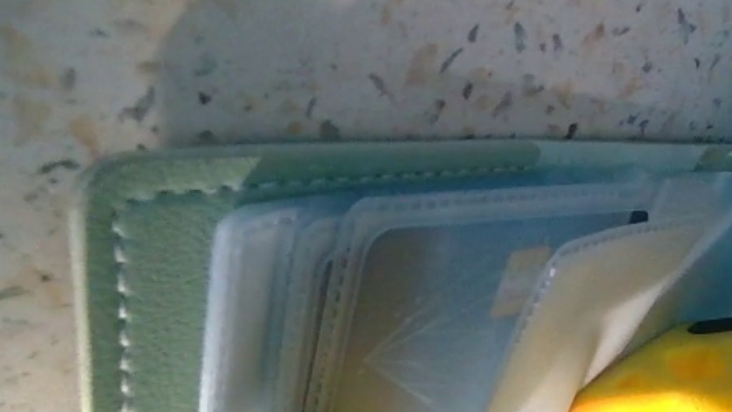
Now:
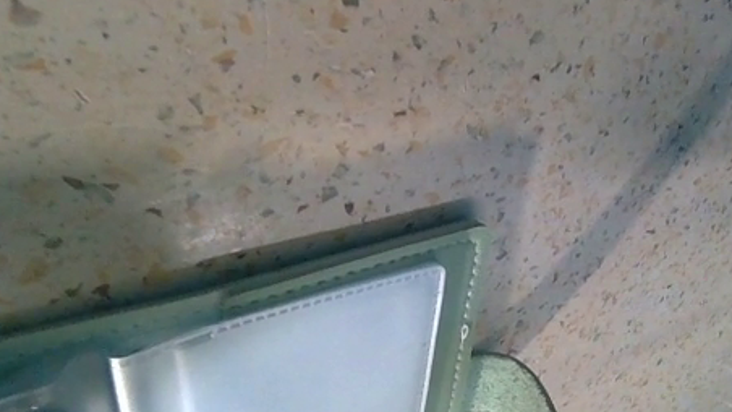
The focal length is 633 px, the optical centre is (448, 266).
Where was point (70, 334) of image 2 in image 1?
[620, 158]
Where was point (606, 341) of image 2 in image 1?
out of view
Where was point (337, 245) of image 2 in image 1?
out of view
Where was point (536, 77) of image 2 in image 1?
out of view
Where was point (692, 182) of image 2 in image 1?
out of view
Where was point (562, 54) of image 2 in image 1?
out of view
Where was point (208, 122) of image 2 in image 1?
out of view
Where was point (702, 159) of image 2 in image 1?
out of view
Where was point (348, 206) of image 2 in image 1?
out of view
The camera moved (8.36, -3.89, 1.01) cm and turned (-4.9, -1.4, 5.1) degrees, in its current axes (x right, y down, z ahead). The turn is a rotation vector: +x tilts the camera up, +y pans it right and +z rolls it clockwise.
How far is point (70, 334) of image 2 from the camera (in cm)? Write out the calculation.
Match in image 1: (620, 158)
Lens distortion: small
Without the rotation = (620, 158) rotated by (4.9, 1.4, -5.1) degrees = (627, 84)
Parallax in x = 627 - 70 = 557 px
Pixels from centre = 627 - 448 = 179 px
Depth = (focal length × move right - pixels from centre × move ahead) / parallax = (633 × 8.36 - 179 × 1.01) / 557 = (5291.88 - 180.79) / 557 = 5111.09 / 557 = 9.2 cm
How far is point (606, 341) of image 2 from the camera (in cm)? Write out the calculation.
Match in image 1: out of view, so can't triangulate
Depth ≈ 21.2 cm
